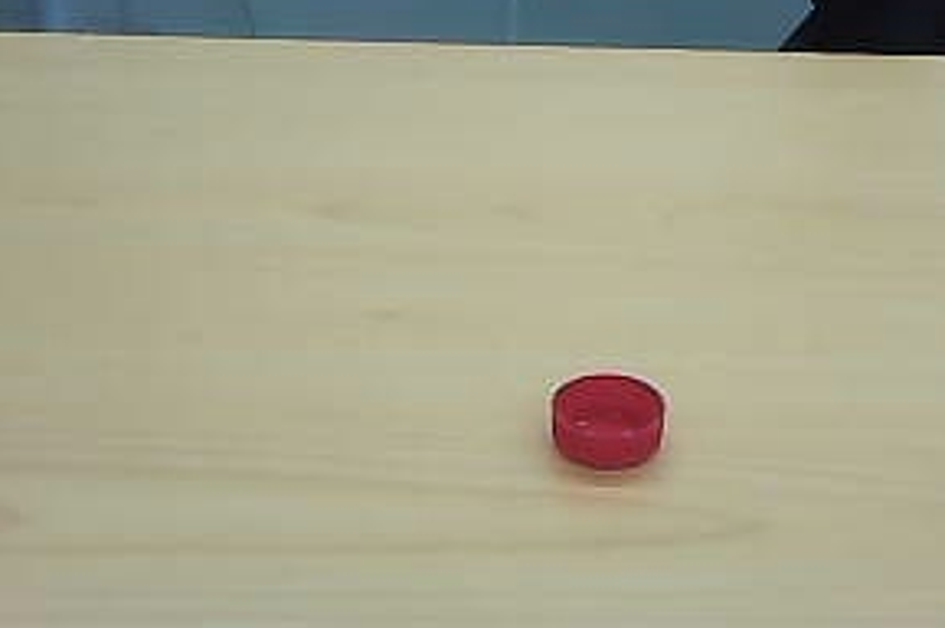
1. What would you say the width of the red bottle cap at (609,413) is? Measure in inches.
Around 1.2 inches
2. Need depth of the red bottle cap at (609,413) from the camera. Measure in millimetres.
Around 420 millimetres
